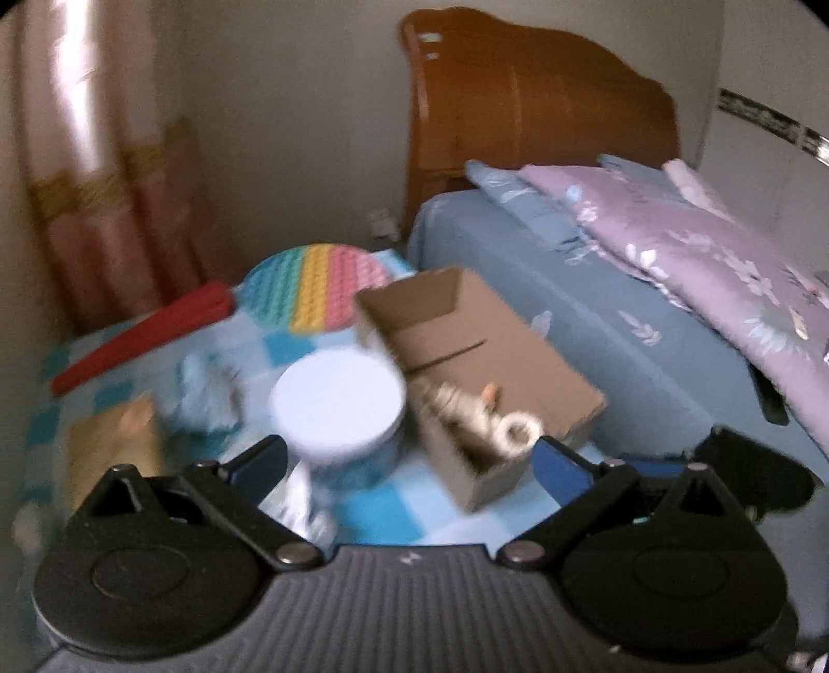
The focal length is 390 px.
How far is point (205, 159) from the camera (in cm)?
87.3
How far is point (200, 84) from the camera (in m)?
0.733
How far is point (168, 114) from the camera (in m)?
0.536
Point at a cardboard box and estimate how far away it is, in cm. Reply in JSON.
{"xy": [444, 328], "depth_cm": 43.5}
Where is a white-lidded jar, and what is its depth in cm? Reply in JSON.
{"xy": [338, 405], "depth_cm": 26.8}
